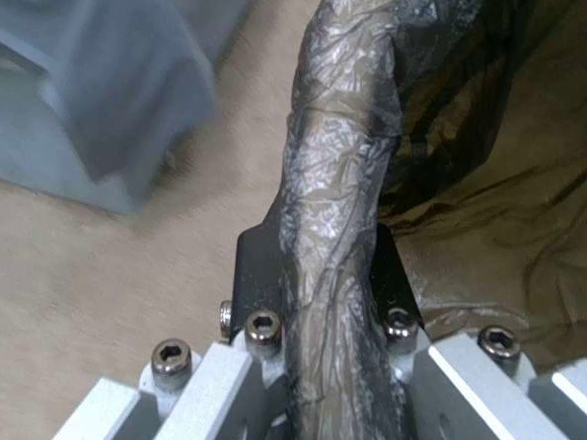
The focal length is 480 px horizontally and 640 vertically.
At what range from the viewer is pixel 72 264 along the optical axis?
562mm

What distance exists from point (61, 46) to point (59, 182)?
0.235 m

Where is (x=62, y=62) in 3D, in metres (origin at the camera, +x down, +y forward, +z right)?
(-0.102, 0.402, -0.201)

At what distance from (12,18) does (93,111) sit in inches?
3.94

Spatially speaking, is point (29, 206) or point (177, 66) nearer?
point (177, 66)

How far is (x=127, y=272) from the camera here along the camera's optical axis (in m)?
0.563

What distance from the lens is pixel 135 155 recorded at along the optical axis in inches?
19.60

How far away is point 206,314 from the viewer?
544 mm

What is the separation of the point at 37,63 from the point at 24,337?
8.75 inches

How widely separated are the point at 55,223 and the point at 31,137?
3.49 inches

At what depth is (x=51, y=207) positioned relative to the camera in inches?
24.31

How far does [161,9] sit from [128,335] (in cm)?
26.0

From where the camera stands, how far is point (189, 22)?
1.689 ft

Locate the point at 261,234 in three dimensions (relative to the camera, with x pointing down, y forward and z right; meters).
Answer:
(0.003, 0.127, -0.008)

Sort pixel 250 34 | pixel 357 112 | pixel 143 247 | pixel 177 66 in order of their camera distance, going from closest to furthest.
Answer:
pixel 357 112 → pixel 177 66 → pixel 143 247 → pixel 250 34

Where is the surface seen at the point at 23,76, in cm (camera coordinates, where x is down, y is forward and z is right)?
(-11.5, 49.5, -29.0)

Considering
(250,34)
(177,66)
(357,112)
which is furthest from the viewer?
(250,34)

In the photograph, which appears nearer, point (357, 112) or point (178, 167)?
point (357, 112)

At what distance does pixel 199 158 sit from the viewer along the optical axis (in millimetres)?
674

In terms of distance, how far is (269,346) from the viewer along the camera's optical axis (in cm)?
10.1

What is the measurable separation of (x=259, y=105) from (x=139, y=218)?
0.239 metres

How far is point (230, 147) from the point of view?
0.691 metres
